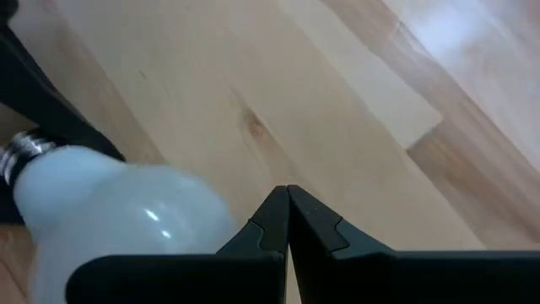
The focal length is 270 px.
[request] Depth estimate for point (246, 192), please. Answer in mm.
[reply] 126 millimeters
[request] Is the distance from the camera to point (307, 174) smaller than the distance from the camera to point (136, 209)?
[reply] nope
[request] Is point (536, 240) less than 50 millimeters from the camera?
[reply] nope
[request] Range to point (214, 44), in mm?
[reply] 139 millimeters
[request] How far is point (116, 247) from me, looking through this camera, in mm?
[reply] 87 millimeters
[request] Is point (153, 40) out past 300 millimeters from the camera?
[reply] nope
